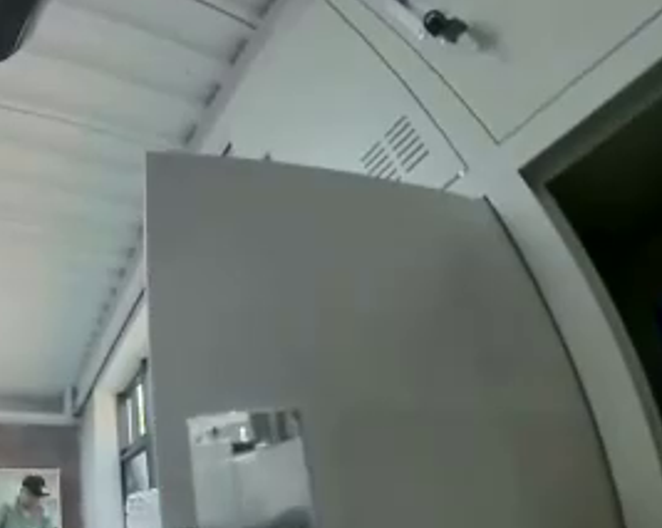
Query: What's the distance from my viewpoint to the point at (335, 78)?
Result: 49 centimeters
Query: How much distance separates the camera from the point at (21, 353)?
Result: 259 centimeters
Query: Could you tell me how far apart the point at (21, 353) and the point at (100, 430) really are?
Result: 109 centimeters
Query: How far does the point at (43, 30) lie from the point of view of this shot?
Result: 117 centimeters
